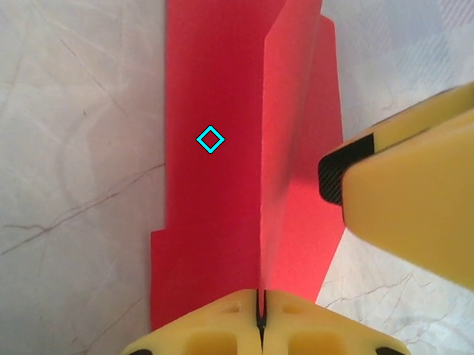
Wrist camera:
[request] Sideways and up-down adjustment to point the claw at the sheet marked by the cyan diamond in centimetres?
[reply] left 1.6; up 3.4
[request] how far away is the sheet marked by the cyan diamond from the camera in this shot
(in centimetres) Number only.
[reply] 11.2
